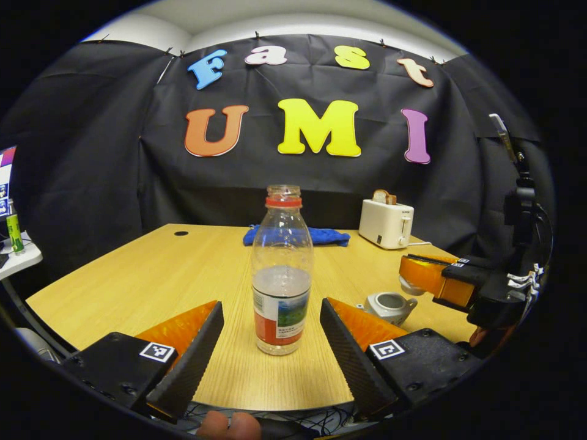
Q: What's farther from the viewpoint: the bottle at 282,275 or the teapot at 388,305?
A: teapot
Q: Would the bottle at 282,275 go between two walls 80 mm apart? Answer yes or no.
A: yes
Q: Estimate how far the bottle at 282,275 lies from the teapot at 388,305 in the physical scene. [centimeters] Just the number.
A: 16.2
